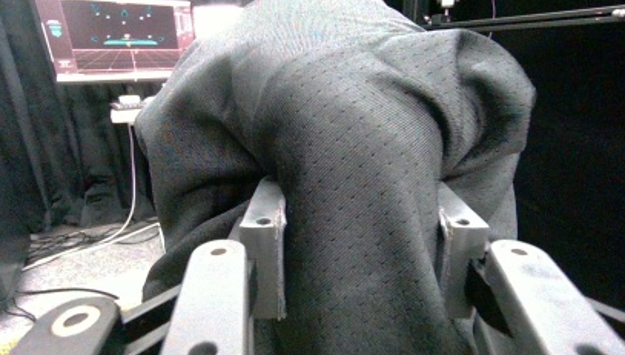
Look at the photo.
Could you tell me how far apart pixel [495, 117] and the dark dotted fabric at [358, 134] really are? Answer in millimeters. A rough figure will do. distance from pixel [495, 117] to the dark dotted fabric at [358, 134] is roughly 43 mm
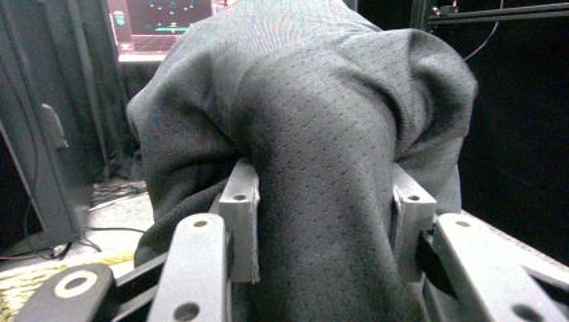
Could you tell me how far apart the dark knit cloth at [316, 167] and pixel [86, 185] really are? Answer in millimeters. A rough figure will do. distance from the dark knit cloth at [316, 167] to pixel [86, 185] is roughly 1932 mm
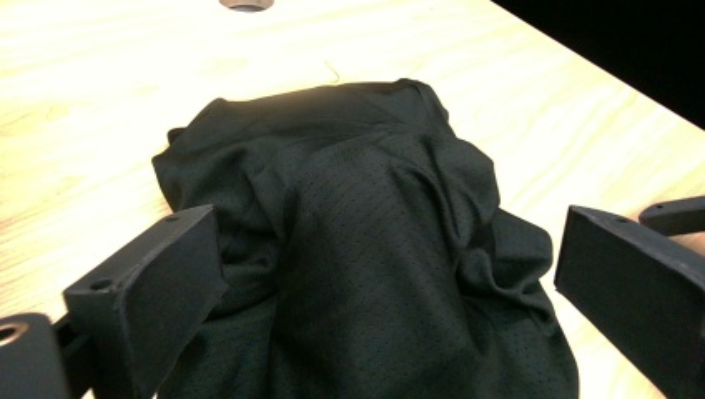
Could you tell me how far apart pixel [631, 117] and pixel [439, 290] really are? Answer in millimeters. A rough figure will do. distance from pixel [631, 117] to pixel [439, 290] is roughly 298 mm
